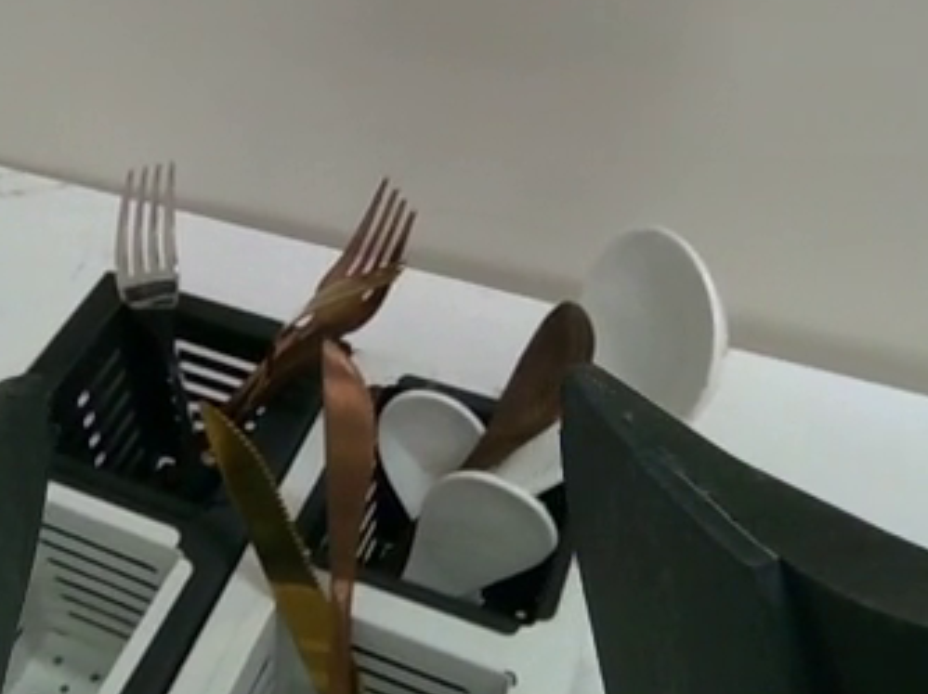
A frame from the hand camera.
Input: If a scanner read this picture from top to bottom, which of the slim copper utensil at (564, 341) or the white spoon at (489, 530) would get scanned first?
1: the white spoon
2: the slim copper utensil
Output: 2
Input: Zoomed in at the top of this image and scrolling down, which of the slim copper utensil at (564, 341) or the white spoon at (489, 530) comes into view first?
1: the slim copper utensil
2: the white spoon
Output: 1
